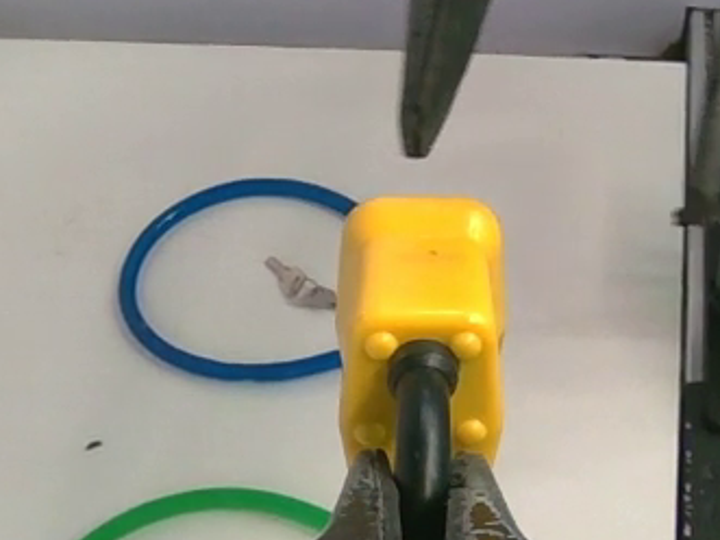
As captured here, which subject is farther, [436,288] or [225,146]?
[225,146]

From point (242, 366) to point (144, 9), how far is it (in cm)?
44.1

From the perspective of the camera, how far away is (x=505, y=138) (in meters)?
0.71

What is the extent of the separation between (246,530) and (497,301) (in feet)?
1.36

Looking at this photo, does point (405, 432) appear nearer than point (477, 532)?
No

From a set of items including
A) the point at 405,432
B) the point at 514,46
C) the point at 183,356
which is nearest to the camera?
the point at 405,432

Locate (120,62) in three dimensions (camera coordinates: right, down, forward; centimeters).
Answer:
(-20.5, -17.8, 84.9)

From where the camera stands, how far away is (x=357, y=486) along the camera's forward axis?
0.394ft

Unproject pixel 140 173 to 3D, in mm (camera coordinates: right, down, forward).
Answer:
(-167, -73, 747)

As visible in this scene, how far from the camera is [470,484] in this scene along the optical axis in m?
0.12

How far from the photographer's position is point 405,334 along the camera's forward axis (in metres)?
0.14

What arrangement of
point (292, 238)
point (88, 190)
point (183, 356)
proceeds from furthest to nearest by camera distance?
1. point (88, 190)
2. point (292, 238)
3. point (183, 356)

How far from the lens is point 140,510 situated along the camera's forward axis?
54.3cm

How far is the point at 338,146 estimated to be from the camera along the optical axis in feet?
2.41

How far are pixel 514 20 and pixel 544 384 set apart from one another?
386mm

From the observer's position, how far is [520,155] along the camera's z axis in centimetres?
69.7

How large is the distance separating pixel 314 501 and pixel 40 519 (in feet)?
0.54

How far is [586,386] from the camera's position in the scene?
557mm

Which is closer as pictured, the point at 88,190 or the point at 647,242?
the point at 647,242

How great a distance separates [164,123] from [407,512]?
706 millimetres

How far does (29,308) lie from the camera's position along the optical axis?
26.41 inches

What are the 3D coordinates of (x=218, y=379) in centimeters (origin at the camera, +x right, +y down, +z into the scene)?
(-8.9, 7.1, 60.3)
